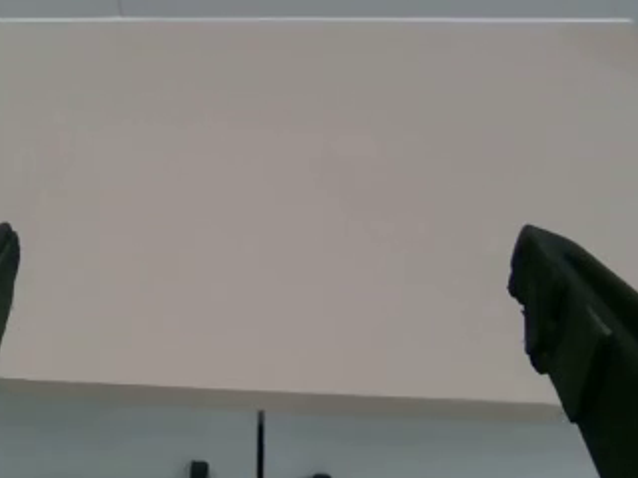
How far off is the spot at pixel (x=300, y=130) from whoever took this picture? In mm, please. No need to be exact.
574 millimeters

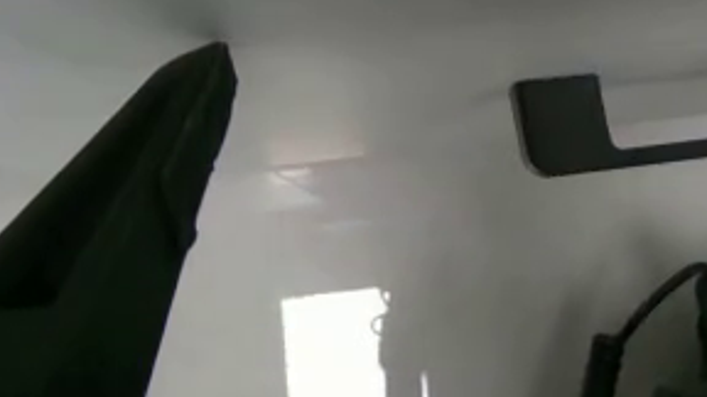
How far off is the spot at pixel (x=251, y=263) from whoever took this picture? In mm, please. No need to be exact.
582 millimeters

